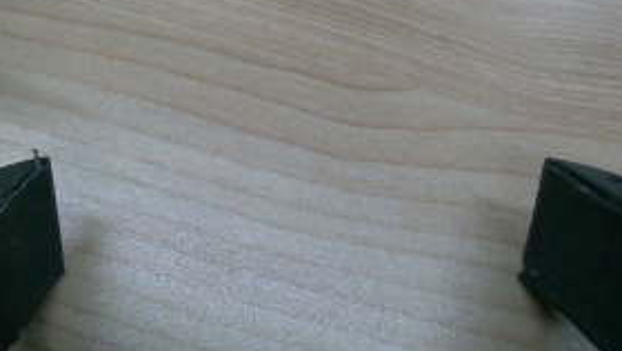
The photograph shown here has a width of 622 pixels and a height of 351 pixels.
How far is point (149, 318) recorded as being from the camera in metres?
0.09

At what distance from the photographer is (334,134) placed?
11.1cm

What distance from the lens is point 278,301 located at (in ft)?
0.31

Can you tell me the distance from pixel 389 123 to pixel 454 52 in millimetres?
28

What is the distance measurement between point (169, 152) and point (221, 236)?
0.02 m

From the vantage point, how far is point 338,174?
0.11 m

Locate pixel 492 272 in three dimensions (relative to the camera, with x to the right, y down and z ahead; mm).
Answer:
(36, 19, 103)

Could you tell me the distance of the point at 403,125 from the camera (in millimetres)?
114

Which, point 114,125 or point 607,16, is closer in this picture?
point 114,125

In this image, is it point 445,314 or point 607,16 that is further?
point 607,16

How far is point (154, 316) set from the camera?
91 mm

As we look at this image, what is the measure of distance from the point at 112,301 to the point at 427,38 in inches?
3.80

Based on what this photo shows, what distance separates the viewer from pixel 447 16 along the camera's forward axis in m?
0.13

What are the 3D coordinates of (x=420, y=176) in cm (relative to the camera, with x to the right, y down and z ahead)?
(2.4, 0.0, 11.0)

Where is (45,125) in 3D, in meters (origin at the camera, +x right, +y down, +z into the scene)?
(-0.061, -0.011, 0.104)

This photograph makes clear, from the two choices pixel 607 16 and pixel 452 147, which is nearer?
pixel 452 147

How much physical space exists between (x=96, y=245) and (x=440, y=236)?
71 mm

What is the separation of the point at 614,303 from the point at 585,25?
0.09 meters

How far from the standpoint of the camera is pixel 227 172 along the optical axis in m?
0.10

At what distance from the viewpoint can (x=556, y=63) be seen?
126 mm

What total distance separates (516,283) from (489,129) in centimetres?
3.5
